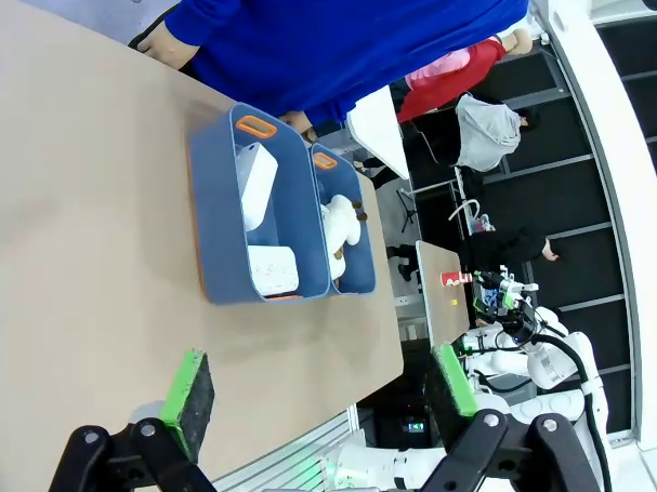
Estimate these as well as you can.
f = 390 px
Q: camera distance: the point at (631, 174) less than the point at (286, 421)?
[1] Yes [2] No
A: [2] No
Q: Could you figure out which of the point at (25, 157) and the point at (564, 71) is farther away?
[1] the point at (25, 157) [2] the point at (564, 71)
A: [2] the point at (564, 71)
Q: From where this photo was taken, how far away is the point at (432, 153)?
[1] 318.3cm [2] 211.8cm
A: [1] 318.3cm
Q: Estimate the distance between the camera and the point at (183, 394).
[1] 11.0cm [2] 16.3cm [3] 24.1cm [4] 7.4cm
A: [1] 11.0cm
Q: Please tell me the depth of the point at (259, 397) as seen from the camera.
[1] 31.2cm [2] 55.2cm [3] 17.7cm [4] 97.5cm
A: [2] 55.2cm
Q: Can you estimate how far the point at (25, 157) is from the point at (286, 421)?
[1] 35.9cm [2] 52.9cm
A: [2] 52.9cm
